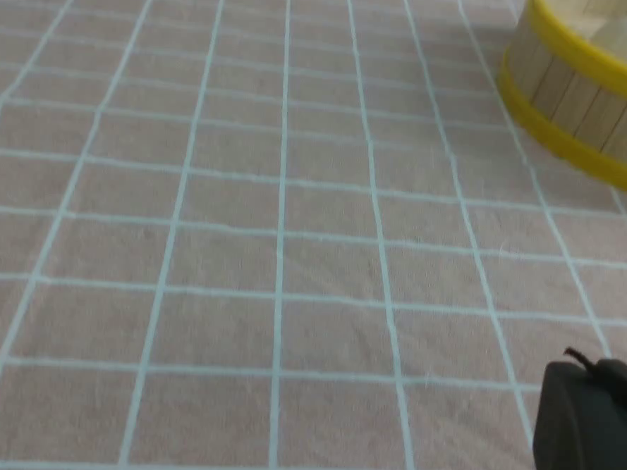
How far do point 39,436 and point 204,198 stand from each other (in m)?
0.131

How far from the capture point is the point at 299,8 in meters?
0.471

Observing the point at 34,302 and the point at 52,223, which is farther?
the point at 52,223

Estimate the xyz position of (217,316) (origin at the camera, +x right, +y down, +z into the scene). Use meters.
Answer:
(-0.038, 0.032, 0.251)

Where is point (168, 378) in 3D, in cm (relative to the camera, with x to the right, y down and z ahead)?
(-5.2, 5.1, 22.8)

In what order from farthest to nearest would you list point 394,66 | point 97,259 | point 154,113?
point 394,66 > point 154,113 > point 97,259

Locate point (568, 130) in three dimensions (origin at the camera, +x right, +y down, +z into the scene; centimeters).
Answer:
(14.8, -6.1, 36.6)

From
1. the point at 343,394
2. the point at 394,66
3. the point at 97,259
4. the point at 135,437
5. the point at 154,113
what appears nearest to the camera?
the point at 135,437

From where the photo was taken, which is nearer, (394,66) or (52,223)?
(52,223)

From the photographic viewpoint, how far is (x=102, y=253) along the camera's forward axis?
26.7 centimetres

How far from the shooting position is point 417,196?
0.328 m

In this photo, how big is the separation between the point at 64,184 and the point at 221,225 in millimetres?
73

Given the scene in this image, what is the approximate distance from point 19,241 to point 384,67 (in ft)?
0.846

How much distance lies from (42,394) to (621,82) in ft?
1.017

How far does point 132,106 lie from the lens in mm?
347

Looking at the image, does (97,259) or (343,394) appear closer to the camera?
(343,394)

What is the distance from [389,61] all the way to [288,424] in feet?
0.945

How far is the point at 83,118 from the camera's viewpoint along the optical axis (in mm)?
333

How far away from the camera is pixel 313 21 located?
45.9cm

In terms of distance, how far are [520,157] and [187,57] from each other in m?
0.209

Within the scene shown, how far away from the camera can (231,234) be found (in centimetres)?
28.6

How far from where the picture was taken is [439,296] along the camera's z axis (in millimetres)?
276

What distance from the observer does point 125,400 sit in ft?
0.718
